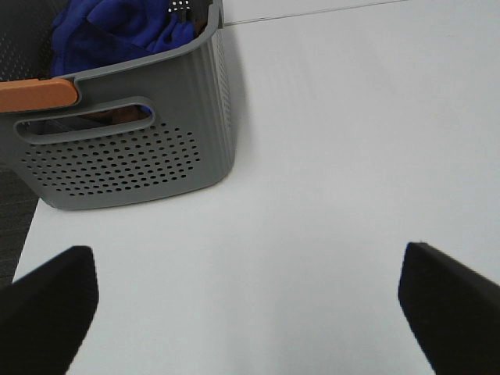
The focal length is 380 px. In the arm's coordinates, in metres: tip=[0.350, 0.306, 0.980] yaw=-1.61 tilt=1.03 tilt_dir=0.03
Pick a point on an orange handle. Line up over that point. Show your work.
Orange handle: pixel (34, 94)
Spot straight below the gripper: below the picture
Offset right in the picture ≈ -0.173 m
Offset up in the picture ≈ 0.183 m
Picture right, in the arm's axes = (cos(yaw), sin(yaw)) = (cos(-1.61), sin(-1.61)) = (-0.039, -0.999)
Picture up, in the arm's axes = (-sin(yaw), cos(yaw)) = (0.999, -0.039)
Move = offset right × picture right + offset up × picture up = -0.173 × (-0.039, -0.999) + 0.183 × (0.999, -0.039) = (0.190, 0.166) m
Target = tip + move = (0.350, 0.306) + (0.190, 0.166) = (0.540, 0.472) m
Length of the move = √(0.190² + 0.166²) = 0.252 m
Lined up to begin with (within 0.02 m)? 0.252 ≥ 0.02, so no
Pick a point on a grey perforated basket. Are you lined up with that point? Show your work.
Grey perforated basket: pixel (132, 157)
Spot straight below the gripper: below the picture
Offset right in the picture ≈ -0.132 m
Offset up in the picture ≈ 0.199 m
Picture right, in the arm's axes = (cos(yaw), sin(yaw)) = (cos(-1.61), sin(-1.61)) = (-0.039, -0.999)
Picture up, in the arm's axes = (-sin(yaw), cos(yaw)) = (0.999, -0.039)
Move = offset right × picture right + offset up × picture up = -0.132 × (-0.039, -0.999) + 0.199 × (0.999, -0.039) = (0.204, 0.124) m
Target = tip + move = (0.350, 0.306) + (0.204, 0.124) = (0.554, 0.430) m
Length of the move = √(0.204² + 0.124²) = 0.239 m
Lined up (within 0.02 m)? 0.239 ≥ 0.02, so no
